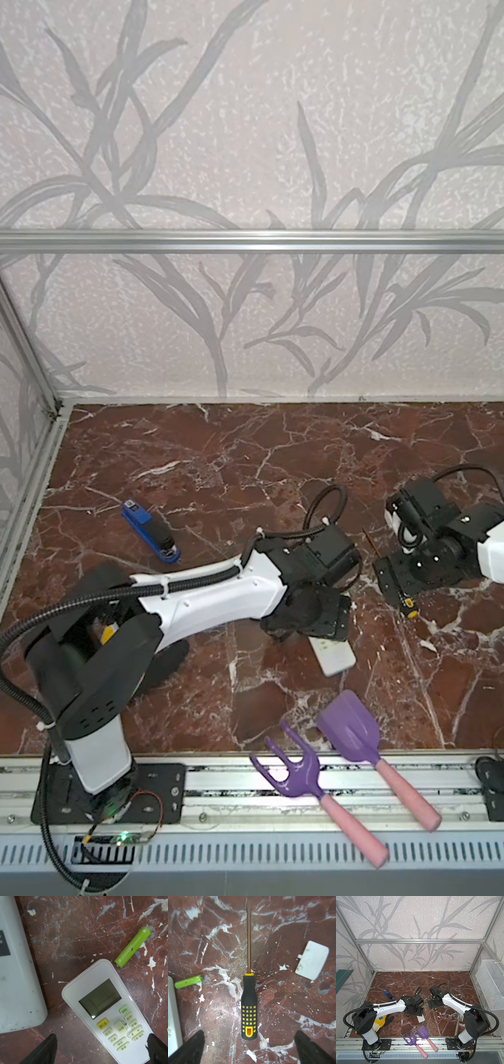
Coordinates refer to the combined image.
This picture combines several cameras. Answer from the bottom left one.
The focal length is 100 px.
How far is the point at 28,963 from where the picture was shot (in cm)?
9.9

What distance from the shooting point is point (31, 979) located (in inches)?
3.97

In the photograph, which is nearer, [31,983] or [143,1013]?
[31,983]

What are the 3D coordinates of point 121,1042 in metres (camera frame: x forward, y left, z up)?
(0.111, -0.042, -0.065)

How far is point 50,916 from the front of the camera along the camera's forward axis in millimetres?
102

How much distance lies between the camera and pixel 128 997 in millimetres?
100

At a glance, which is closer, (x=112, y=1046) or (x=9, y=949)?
(x=9, y=949)

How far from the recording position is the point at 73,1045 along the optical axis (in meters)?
0.14

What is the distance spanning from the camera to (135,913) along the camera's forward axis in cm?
9.7

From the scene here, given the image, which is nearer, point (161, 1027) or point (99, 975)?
point (99, 975)

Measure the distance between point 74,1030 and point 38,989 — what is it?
0.06 metres

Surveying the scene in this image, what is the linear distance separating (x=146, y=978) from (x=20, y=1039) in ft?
0.52

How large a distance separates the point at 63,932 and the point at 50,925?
0.01 metres

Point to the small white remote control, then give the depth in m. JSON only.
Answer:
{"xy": [108, 1016], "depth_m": 0.106}

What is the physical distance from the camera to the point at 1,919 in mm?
88

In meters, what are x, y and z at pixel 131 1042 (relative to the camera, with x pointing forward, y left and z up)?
(0.112, -0.054, -0.068)

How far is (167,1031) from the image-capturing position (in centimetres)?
12.8
